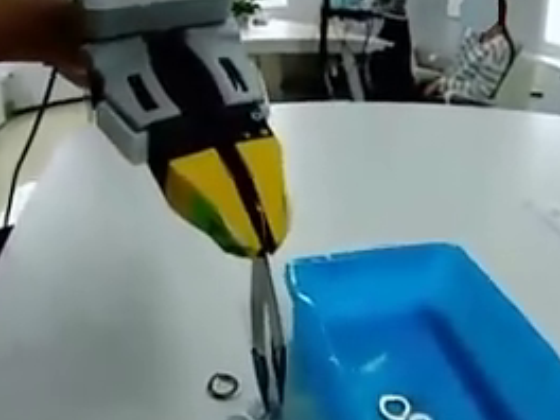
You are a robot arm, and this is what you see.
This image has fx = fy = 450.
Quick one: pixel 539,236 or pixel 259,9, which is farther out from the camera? Pixel 259,9 lies farther out.
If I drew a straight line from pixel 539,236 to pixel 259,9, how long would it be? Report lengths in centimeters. Best guess: 312.7 centimeters.
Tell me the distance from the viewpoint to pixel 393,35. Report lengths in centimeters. Roughly 237.1 centimeters from the viewpoint.
